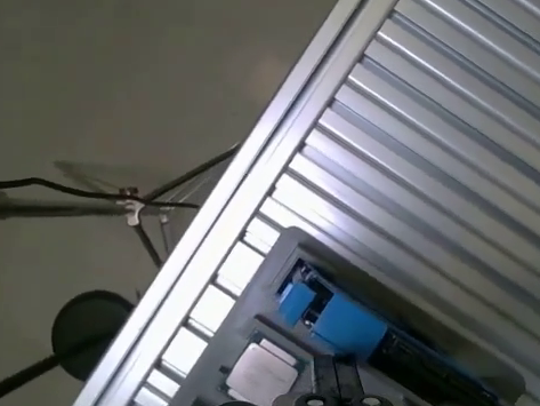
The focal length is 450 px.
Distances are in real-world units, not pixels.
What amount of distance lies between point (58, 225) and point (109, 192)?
6.10 inches

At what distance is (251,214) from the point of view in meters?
0.345

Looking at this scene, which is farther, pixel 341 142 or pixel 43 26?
pixel 43 26

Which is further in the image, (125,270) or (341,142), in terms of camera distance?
(125,270)

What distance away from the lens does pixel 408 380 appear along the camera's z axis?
0.592 ft

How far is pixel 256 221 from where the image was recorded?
346 mm

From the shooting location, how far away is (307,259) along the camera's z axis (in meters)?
0.330

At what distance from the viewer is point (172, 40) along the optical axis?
47.11 inches

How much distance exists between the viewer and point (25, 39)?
1.250 metres

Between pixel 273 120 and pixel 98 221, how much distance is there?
0.934 m

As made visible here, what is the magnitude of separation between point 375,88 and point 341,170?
6.7 cm

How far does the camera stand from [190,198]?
1138 millimetres

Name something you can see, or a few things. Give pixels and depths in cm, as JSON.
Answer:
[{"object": "floor", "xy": [67, 46], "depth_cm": 123.2}]

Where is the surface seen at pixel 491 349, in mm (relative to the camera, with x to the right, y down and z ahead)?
(167, 110, 325)

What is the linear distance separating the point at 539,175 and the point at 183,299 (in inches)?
11.23

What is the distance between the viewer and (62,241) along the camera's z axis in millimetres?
1172

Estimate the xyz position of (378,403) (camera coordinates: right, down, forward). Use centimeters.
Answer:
(2.7, 5.0, 10.8)

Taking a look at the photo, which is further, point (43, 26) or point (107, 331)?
point (43, 26)
